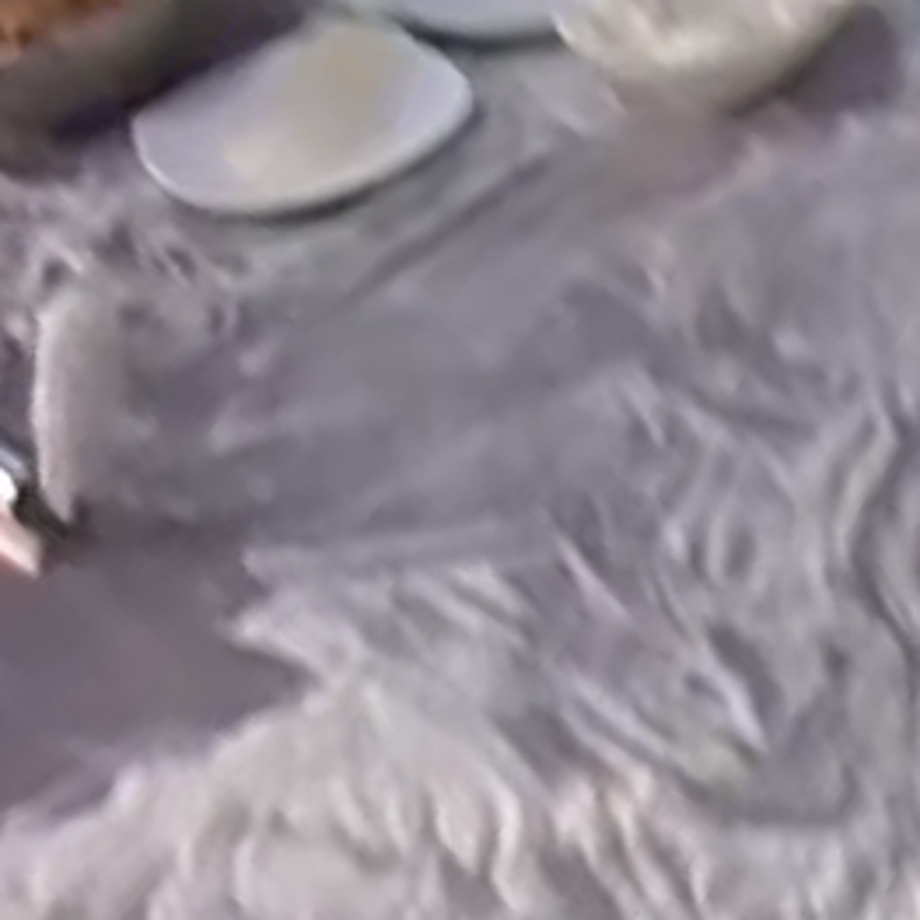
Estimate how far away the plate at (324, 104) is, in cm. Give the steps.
Edge pixels: (164, 190), (445, 54)
True span ≈ 18.3 cm
Apparent span = sqrt((445 - 164)^2 + (190 - 54)^2) = 312 px
Focal length ≈ 2170 px
Depth = focal length * true span / apparent span = 2170 * 18.3 / 312 = 127.3 cm
